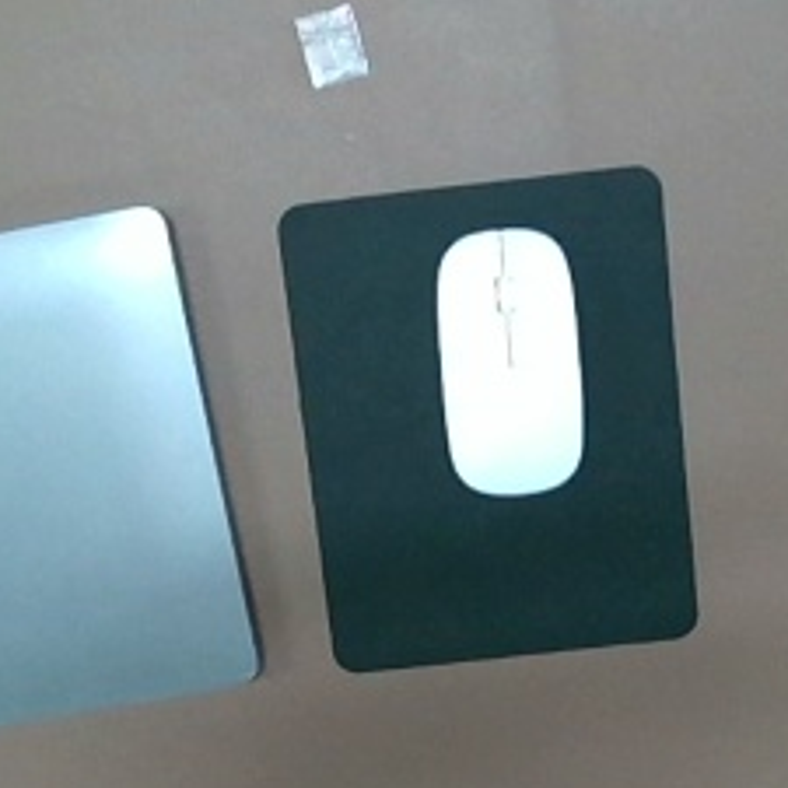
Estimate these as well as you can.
For the white mouse to get to the small pale scrap, it must be dragged across the image to the left.
In this shot, the vertical image direction of the small pale scrap with respect to the white mouse is up.
